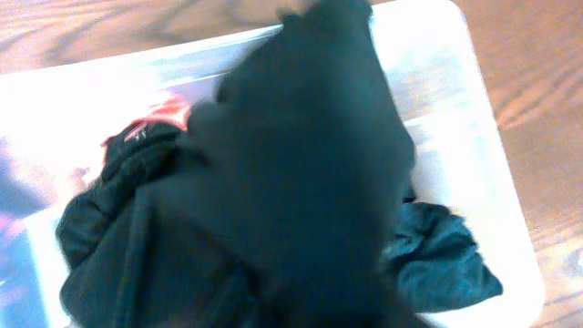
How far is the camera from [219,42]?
21.9 centimetres

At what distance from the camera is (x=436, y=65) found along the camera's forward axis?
269 mm

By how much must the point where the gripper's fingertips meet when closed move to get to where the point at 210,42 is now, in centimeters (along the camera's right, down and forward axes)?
(-6.1, -12.4, 12.3)

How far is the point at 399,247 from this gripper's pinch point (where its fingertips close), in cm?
21.6

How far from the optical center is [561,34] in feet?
1.339

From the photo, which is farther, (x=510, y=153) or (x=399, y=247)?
(x=510, y=153)

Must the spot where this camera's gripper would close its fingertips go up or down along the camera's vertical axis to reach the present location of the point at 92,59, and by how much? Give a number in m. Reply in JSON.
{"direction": "up", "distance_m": 0.155}

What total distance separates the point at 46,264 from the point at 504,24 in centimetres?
63.3

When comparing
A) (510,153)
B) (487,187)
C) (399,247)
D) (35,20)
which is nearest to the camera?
(487,187)

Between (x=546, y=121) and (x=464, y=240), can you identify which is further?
(x=546, y=121)

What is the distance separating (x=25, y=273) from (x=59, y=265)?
0.033m

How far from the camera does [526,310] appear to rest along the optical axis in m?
0.234

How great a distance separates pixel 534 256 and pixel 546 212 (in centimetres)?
5.9

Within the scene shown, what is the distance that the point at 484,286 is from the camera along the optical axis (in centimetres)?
25.0

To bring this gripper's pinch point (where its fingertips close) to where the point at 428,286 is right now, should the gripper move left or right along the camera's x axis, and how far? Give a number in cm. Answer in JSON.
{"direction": "right", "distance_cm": 12.0}

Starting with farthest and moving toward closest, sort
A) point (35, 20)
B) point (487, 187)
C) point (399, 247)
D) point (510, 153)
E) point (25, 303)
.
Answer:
1. point (510, 153)
2. point (35, 20)
3. point (25, 303)
4. point (399, 247)
5. point (487, 187)

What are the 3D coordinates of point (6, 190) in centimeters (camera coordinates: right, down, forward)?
(-30.7, 2.8, 31.3)

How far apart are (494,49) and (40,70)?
1.846ft

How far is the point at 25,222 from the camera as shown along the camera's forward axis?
312 mm

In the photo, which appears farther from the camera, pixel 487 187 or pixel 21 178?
pixel 21 178

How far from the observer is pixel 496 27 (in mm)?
398

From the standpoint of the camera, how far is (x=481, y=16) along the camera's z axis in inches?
15.64

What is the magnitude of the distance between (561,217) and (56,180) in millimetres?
617

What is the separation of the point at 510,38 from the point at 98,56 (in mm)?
527

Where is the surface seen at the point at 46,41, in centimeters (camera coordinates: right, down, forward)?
(-28.2, -14.1, 33.4)

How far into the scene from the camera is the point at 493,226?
25.4cm

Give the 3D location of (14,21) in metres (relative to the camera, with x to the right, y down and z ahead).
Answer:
(-0.316, -0.162, 0.332)
